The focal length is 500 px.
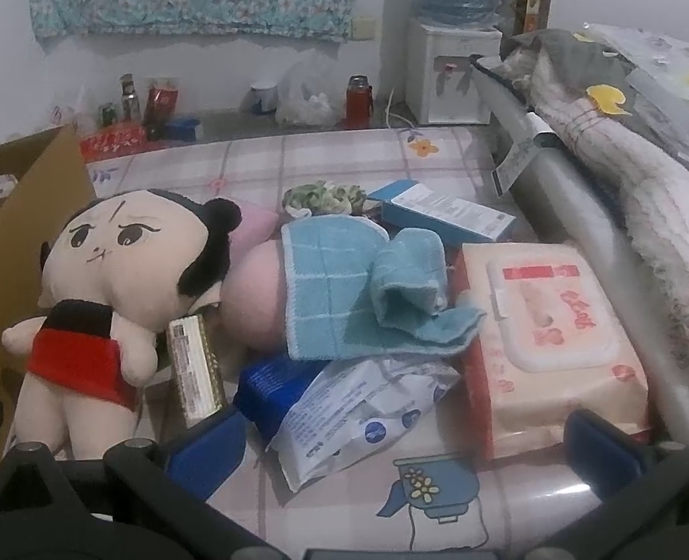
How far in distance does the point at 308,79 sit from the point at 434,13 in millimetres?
514

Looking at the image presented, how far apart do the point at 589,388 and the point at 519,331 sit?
6.3cm

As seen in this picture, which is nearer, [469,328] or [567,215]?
[469,328]

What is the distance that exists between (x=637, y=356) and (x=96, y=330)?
373mm

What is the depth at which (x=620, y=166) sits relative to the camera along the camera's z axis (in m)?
0.360

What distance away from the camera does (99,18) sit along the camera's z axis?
5.020ft

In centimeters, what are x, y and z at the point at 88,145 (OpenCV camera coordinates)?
(-81.1, -42.3, 138.6)

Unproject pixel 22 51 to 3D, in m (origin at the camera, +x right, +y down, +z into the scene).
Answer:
(-1.219, -0.848, 1.427)

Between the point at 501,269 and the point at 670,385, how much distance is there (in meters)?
0.157

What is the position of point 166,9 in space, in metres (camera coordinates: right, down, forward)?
(-0.673, -0.984, 1.552)

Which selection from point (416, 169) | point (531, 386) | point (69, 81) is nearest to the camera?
point (531, 386)

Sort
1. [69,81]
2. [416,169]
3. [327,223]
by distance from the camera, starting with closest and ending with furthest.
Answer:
[327,223]
[416,169]
[69,81]

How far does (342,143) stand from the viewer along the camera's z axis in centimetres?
64.0

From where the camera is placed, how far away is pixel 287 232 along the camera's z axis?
36.7 centimetres

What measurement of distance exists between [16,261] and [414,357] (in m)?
0.377

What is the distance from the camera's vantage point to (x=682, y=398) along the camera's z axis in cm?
25.2

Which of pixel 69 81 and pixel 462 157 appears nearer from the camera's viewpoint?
pixel 462 157

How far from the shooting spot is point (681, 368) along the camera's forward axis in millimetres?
262

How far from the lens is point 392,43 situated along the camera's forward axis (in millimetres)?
1680

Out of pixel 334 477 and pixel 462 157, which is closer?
pixel 334 477

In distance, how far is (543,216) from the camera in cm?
47.0

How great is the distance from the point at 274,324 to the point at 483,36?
4.771 ft

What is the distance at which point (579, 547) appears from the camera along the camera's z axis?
5.5 centimetres
